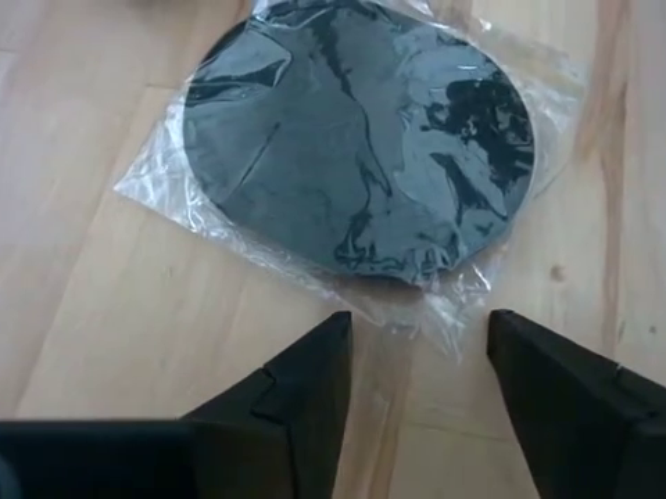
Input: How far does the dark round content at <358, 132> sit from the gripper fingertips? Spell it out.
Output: Five centimetres
